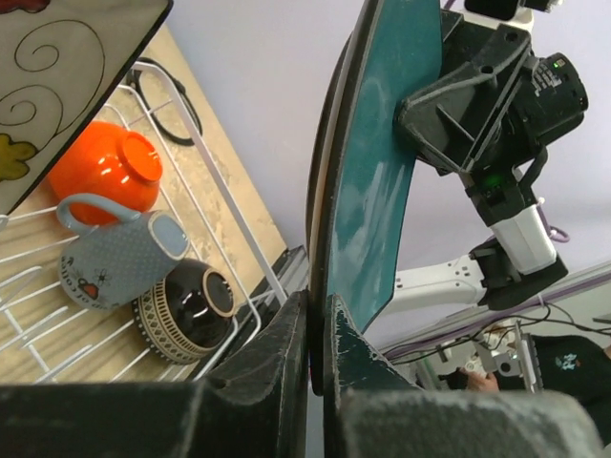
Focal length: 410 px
Sliding the grey cup straight sideways out of the frame, which way is the shorter trip, right or left?
Answer:
Left.
Which border of the frame, left or right, lies furthest from the grey cup?
Answer:
Right.
